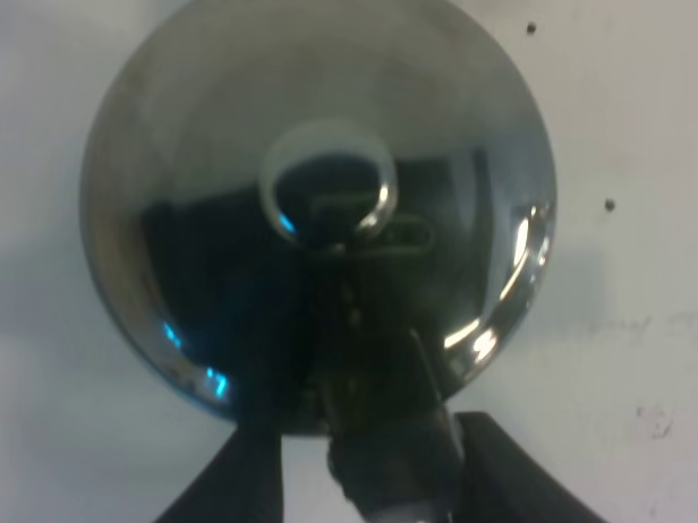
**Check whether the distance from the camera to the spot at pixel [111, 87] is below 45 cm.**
yes

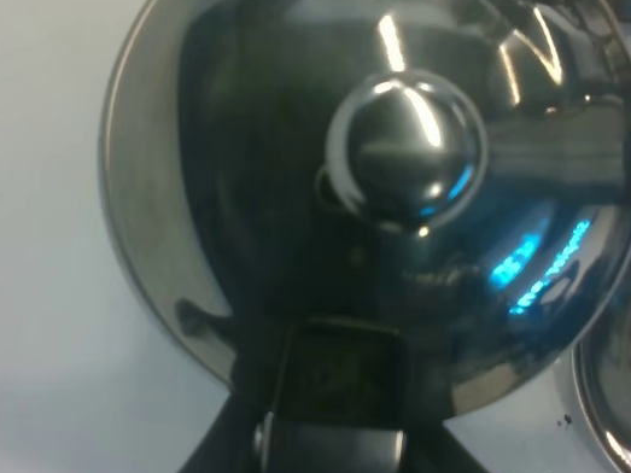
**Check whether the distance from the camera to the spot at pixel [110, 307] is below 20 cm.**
no

